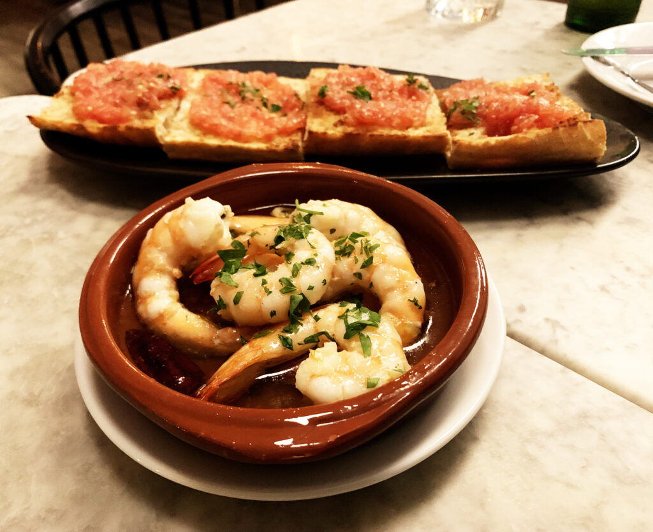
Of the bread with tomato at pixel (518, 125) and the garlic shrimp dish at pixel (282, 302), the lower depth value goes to the garlic shrimp dish.
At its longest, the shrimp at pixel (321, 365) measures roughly 7.1 centimetres.
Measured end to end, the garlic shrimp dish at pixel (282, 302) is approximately 12.0 centimetres.
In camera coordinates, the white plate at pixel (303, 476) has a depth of 23.8 centimetres.
